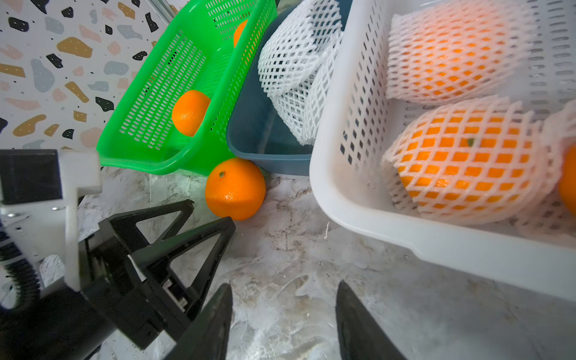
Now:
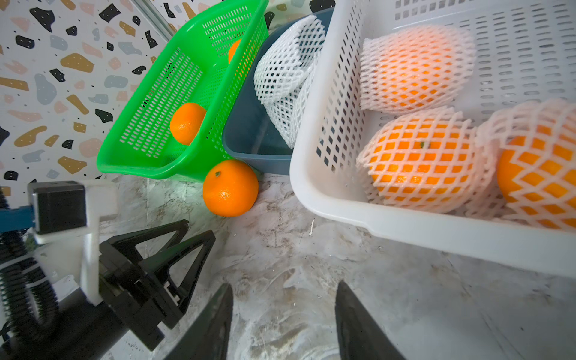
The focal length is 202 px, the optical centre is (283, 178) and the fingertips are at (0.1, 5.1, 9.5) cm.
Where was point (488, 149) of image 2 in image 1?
[557, 149]
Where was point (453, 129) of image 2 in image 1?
[512, 124]
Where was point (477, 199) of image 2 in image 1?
[532, 207]
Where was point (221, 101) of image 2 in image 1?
[226, 89]
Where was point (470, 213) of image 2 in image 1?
[521, 223]
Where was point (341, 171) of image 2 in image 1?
[364, 170]
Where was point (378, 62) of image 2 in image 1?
[411, 42]
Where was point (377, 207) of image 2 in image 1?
[416, 221]
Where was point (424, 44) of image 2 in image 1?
[470, 19]
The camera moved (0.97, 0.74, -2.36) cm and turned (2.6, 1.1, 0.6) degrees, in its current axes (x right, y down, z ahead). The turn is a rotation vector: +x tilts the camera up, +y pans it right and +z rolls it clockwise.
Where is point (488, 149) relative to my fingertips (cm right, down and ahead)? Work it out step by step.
Same point in image 1: (557, 149)
Lens distortion: small
Corrected for the turn = (557, 149) rotated by (-2.6, -1.1, -0.6) degrees = (545, 156)
Parallax in x = 545 - 488 = 57 px
Pixels from centre = 545 - 283 = 262 px
Depth = (focal length · move right - pixels from centre · move ahead) / parallax = (202 · 0.97 - 262 · (-2.36)) / 57 = (195.94 - (-618.32)) / 57 = 814.26 / 57 = 14.3 cm
Right of the camera = (x - centre x) · depth / focal length = (488 - 283) · 14.3 / 202 = 14.5 cm
Down from the camera = (y - centre y) · depth / focal length = (149 - 178) · 14.3 / 202 = -2.1 cm
From the fingertips = (right, down, depth) - fingertips = (14.5, -2.1, 14.3) - (0.1, 5.1, 9.5) = (14.4, -7.2, 4.8) cm
Between the fingers? no
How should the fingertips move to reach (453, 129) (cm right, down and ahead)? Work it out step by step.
Same point in image 1: (512, 124)
Lens distortion: small
Corrected for the turn = (512, 124) rotated by (-2.6, -1.1, -0.6) degrees = (500, 132)
Parallax in x = 500 - 453 = 47 px
Pixels from centre = 500 - 283 = 217 px
Depth = (focal length · move right - pixels from centre · move ahead) / parallax = (202 · 0.97 - 217 · (-2.36)) / 47 = (195.94 - (-512.12)) / 47 = 708.06 / 47 = 15.1 cm
Right of the camera ≈ 12.7 cm
Down from the camera ≈ -3.4 cm
From the fingertips = (right, down, depth) - fingertips = (12.7, -3.4, 15.1) - (0.1, 5.1, 9.5) = (12.6, -8.5, 5.6) cm
Between the fingers? no
